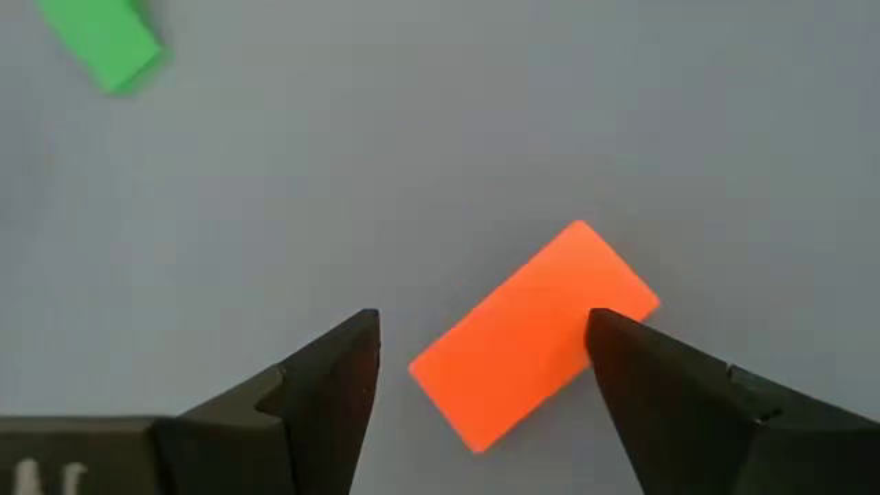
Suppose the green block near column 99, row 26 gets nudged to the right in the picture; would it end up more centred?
Yes

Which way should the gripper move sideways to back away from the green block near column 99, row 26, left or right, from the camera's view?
Right

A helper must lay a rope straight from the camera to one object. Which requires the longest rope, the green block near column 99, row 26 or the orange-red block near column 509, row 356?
The green block

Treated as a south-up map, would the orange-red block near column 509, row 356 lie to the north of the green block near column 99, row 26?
Yes

